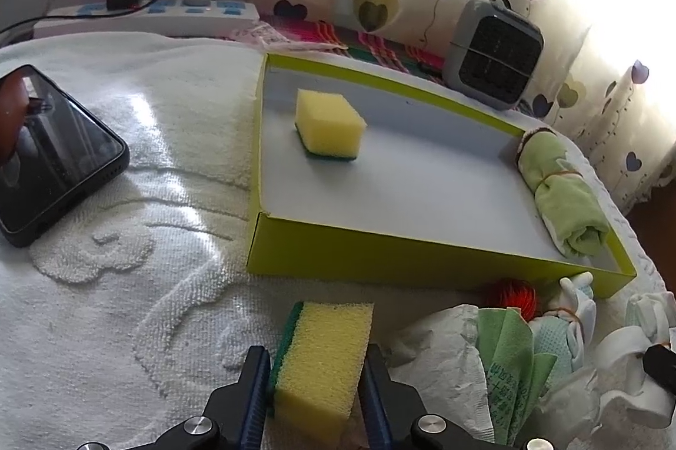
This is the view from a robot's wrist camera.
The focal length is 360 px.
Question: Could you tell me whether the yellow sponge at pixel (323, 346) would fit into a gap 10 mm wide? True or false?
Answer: False

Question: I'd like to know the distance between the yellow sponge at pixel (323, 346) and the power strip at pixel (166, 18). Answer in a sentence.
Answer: Taking depth into account, the yellow sponge at pixel (323, 346) and the power strip at pixel (166, 18) are 357 mm apart.

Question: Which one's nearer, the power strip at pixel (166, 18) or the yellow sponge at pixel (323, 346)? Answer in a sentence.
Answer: Depth-wise, of the power strip at pixel (166, 18) and the yellow sponge at pixel (323, 346), the nearer is the yellow sponge.

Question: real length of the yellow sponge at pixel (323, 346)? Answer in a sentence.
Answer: Measured end to end, the yellow sponge at pixel (323, 346) is approximately 43 mm.

